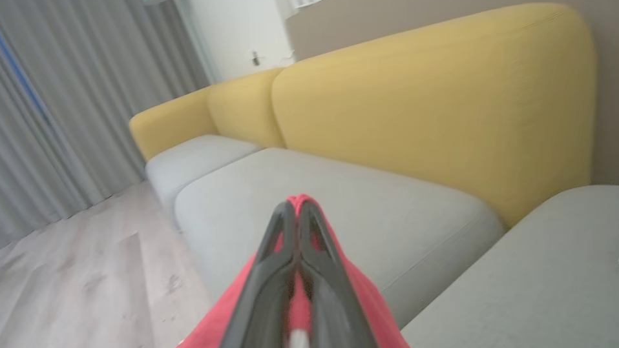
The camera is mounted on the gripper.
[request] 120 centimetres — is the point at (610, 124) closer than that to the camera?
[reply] Yes
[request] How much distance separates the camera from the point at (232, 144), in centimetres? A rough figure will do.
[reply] 184
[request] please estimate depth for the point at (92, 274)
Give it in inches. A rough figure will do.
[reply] 65
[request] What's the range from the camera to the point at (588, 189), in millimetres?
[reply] 599
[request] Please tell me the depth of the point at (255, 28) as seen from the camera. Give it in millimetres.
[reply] 2012
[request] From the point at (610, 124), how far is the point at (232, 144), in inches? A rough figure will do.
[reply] 63
